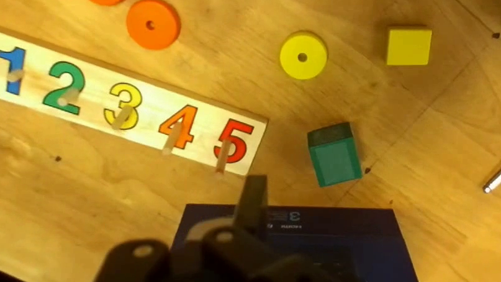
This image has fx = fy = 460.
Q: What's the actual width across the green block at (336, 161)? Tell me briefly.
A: 0.038 m wide.
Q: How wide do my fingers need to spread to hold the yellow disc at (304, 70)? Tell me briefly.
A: 0.036 m wide.
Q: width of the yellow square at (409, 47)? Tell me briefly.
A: About 0.033 m.
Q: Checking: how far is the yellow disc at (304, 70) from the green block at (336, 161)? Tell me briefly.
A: The distance is about 0.078 m.
